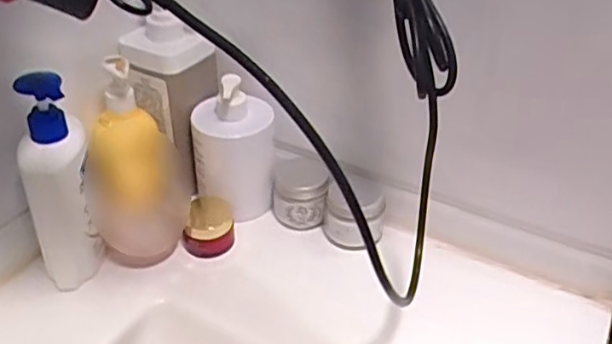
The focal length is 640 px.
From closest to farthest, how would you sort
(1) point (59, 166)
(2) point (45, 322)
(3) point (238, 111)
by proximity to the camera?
(1) point (59, 166) < (2) point (45, 322) < (3) point (238, 111)

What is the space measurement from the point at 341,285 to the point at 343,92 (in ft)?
0.708

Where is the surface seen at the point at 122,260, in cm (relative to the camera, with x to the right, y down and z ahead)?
(-18.4, 8.8, 63.5)

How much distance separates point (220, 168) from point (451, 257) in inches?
10.06

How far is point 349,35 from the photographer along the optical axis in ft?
2.003

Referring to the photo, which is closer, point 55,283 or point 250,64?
point 250,64

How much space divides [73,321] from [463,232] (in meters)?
0.383

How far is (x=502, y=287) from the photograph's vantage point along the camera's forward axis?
0.639 meters

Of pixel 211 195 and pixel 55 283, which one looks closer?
pixel 55 283

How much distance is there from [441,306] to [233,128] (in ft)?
0.946

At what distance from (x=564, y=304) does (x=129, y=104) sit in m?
0.463

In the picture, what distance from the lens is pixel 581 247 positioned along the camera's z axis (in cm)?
58.3

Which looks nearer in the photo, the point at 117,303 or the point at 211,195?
the point at 117,303

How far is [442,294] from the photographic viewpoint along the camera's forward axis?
2.206 feet

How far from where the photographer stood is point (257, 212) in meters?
0.684

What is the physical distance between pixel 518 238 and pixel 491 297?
0.076 metres

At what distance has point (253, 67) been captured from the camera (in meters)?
0.356

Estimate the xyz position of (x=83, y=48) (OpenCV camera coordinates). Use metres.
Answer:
(-0.221, -0.123, 0.632)

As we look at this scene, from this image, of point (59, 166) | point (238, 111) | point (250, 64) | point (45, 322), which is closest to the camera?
point (250, 64)

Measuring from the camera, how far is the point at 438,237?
2.139ft

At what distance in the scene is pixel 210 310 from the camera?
1.927ft

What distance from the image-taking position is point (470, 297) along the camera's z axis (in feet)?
2.162

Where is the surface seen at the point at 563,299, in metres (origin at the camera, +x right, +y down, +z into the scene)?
(0.247, 0.122, 0.609)
